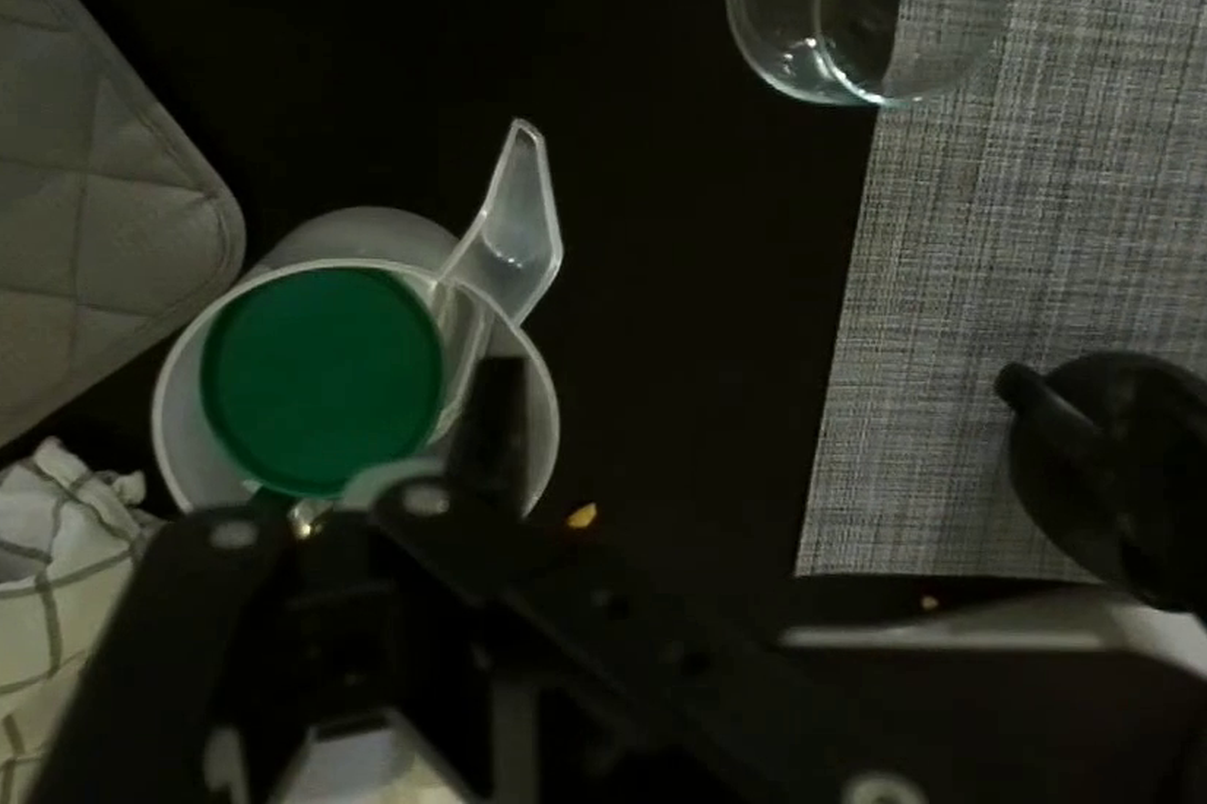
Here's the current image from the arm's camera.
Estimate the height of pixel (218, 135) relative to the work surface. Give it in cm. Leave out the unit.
0
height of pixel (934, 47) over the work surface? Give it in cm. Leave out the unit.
0
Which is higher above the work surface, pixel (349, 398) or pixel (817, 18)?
pixel (349, 398)
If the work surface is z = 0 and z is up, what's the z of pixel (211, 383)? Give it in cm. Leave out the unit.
9
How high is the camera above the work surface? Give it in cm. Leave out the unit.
46
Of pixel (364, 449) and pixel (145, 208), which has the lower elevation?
pixel (145, 208)
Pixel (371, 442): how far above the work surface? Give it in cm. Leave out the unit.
11
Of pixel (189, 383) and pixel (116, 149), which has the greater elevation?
pixel (189, 383)
